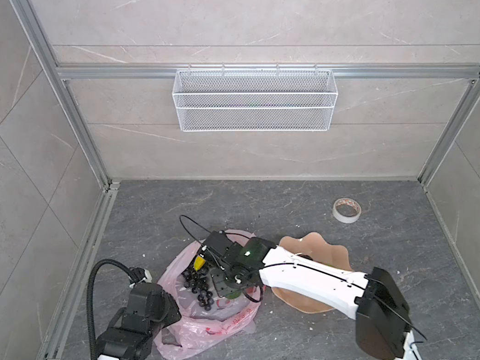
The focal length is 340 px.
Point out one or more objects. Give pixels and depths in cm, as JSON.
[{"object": "white wire mesh basket", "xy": [203, 106], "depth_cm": 89.4}, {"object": "white tape roll", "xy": [337, 216], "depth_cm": 110.8}]
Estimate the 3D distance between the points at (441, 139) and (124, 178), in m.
1.118
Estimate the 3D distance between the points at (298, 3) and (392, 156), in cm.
62.6
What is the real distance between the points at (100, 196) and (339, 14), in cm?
98.9
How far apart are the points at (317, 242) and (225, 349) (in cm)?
39.6
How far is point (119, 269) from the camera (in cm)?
69.0
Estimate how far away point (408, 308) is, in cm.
56.1
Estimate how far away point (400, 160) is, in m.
1.199
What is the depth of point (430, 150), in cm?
117.0
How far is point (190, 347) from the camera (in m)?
0.831
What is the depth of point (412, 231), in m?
1.096
